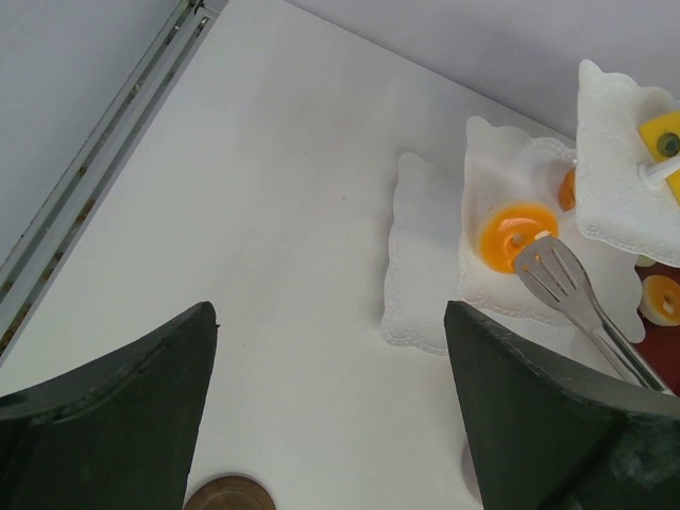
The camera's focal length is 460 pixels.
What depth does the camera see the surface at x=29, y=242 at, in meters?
0.483 m.
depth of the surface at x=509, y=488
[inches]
3.8 in.
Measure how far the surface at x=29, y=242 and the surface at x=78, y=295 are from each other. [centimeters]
10.3 cm.
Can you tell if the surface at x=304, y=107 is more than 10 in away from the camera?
Yes.
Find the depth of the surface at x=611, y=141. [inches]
13.2 in.
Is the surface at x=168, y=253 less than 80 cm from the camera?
Yes.
